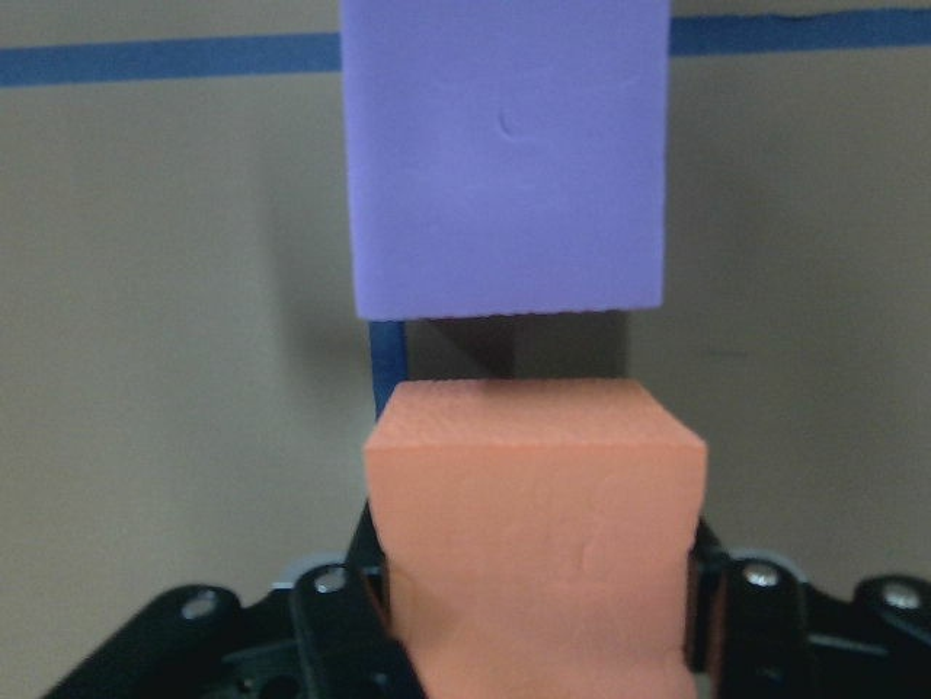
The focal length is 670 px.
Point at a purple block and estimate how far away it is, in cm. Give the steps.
Location: (505, 120)
Endpoints: (348, 160), (662, 160)
Span in pixels = 662 − 348 = 314 px
Real span ≈ 5.4 cm
Distance from the camera = focal length × real span / span in pixels = 670 × 5.4 / 314 = 11.5 cm
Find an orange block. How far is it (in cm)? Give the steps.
Location: (538, 503)
Endpoints: (381, 539), (693, 539)
Span in pixels = 693 − 381 = 312 px
Real span ≈ 5.7 cm
Distance from the camera = focal length × real span / span in pixels = 670 × 5.7 / 312 = 12.2 cm
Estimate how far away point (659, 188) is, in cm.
11.5
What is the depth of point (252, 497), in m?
0.203
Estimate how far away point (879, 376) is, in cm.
19.2
